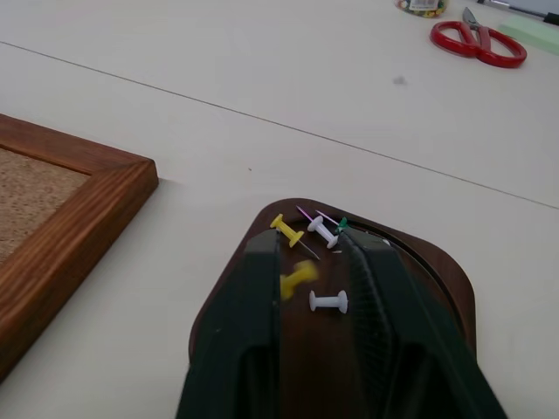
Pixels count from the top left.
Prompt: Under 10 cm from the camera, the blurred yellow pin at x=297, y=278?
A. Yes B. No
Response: B

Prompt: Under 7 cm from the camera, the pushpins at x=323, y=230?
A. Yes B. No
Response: B

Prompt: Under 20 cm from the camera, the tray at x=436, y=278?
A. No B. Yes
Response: B

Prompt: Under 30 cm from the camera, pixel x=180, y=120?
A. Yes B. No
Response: A

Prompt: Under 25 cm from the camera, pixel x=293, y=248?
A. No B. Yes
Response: B

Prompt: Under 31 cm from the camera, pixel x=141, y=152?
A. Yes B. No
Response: A

